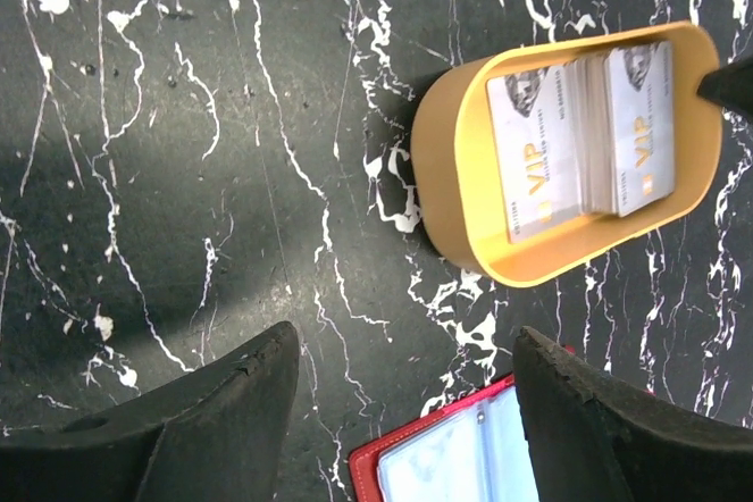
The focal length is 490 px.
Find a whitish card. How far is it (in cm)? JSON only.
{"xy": [528, 93], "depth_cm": 25.0}
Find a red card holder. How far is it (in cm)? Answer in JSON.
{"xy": [365, 458], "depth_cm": 24.7}
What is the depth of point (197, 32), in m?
0.175
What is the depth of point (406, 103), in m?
0.223
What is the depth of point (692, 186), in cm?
28.5
